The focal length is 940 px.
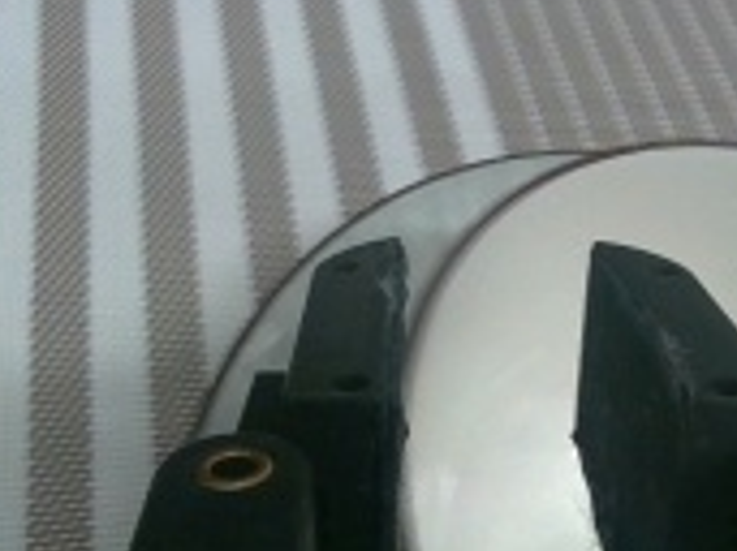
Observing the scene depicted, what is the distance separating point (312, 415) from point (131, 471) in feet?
0.364

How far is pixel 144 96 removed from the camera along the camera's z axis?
9.22 inches

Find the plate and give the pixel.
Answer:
(480,389)

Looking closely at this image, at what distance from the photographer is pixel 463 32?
0.267 metres

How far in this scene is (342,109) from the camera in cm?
24.2

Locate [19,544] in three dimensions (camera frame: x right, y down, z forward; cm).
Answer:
(-6.2, 4.8, 16.8)

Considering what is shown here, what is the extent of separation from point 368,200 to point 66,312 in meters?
0.073

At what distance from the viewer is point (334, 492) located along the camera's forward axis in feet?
0.260

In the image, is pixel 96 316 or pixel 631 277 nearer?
pixel 631 277

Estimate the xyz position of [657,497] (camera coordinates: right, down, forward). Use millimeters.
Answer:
(25, 19, 80)

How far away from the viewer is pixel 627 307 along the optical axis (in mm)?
91

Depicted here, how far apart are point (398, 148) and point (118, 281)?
0.078 metres

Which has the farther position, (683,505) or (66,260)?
(66,260)

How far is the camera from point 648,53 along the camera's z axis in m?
0.274

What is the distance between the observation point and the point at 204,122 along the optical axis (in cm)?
23.2

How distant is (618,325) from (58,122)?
0.170 m

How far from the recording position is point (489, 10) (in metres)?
0.274
